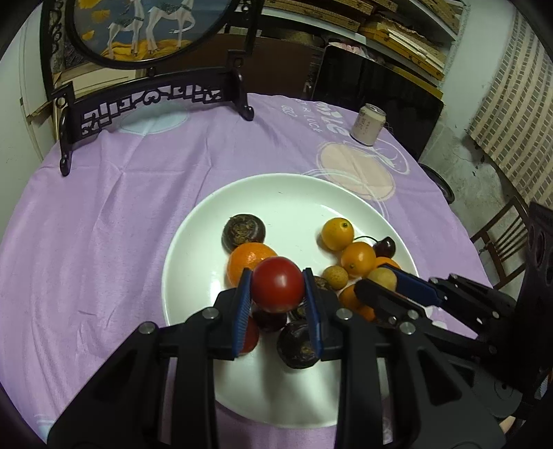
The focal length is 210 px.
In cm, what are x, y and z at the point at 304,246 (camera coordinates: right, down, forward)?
(3.0, 2.3, 22.5)

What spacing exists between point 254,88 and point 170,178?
0.907 meters

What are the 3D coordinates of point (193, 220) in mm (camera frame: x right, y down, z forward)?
(-75, -3, 181)

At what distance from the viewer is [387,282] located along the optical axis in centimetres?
13.2

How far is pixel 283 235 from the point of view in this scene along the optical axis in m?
0.227

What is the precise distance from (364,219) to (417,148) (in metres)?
1.468

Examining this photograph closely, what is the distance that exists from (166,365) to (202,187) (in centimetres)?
21.6

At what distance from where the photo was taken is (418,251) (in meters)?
0.267

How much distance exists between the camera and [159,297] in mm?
158

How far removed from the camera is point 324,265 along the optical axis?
21.6cm

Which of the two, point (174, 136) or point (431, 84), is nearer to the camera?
point (174, 136)

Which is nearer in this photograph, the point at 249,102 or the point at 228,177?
the point at 228,177

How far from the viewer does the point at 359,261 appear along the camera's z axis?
18.7cm

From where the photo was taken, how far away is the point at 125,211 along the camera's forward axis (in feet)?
0.663

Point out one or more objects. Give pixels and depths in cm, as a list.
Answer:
- can [368, 124]: 40.3 cm
- white plate [277, 193]: 24.3 cm
- purple tabletop [103, 214]: 18.4 cm
- red tomato [278, 283]: 10.3 cm

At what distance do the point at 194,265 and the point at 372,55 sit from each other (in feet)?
4.754

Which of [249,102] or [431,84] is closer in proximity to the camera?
[249,102]

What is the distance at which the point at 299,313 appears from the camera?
0.161 meters
